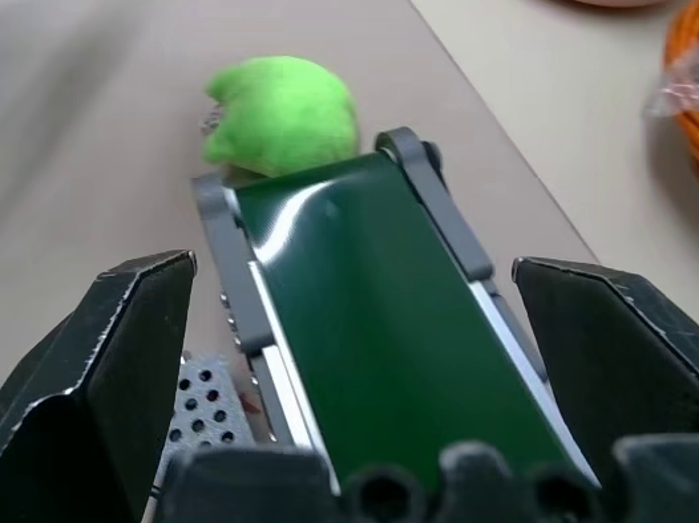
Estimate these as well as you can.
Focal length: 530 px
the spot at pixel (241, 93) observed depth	304 mm
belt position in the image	(366, 309)
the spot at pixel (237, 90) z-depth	305 mm
